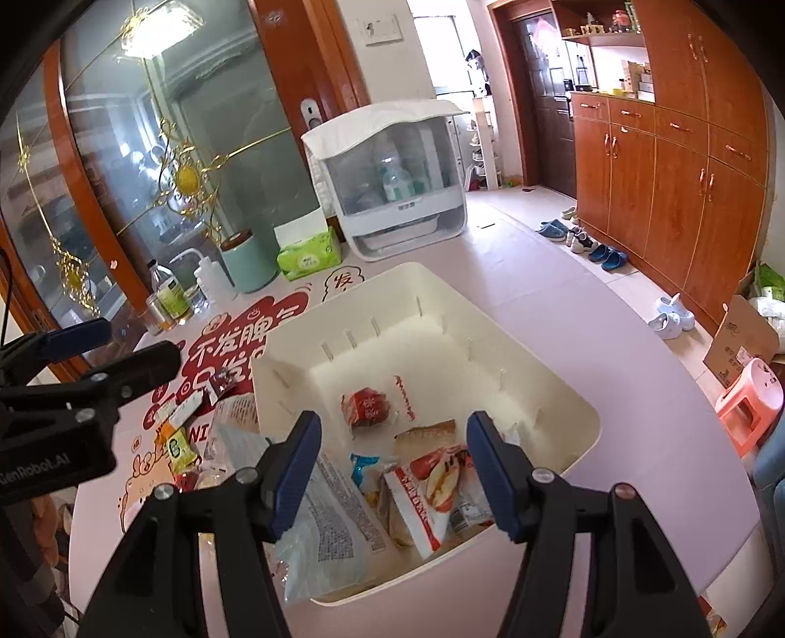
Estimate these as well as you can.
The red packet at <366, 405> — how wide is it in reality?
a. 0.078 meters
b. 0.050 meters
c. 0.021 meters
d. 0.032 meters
b. 0.050 meters
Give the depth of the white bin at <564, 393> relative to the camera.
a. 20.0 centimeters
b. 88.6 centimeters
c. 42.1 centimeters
a. 20.0 centimeters
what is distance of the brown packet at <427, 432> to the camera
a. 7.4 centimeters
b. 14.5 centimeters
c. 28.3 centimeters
c. 28.3 centimeters
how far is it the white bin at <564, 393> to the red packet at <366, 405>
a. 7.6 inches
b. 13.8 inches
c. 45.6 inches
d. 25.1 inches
a. 7.6 inches
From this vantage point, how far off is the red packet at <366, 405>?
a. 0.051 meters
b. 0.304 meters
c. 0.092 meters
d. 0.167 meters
b. 0.304 meters
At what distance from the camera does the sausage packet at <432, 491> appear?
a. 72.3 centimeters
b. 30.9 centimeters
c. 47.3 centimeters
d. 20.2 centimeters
d. 20.2 centimeters
